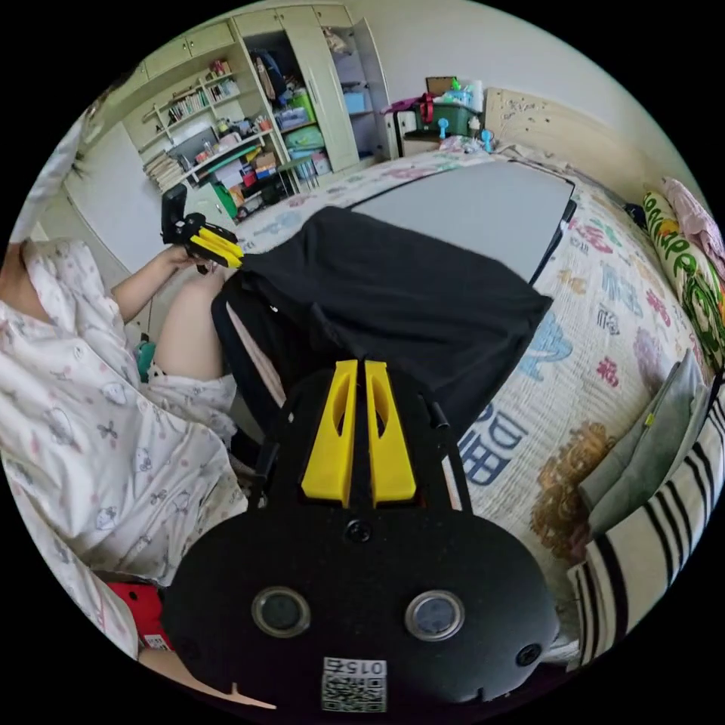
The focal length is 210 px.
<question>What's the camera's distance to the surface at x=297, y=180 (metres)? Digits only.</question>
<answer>2.307</answer>
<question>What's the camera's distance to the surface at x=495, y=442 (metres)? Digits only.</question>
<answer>0.275</answer>
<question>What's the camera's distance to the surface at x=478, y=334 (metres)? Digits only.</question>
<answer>0.322</answer>
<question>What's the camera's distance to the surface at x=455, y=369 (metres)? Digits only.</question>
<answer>0.308</answer>
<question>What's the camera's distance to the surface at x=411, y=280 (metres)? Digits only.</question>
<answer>0.396</answer>
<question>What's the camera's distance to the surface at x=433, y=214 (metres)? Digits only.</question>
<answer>0.555</answer>
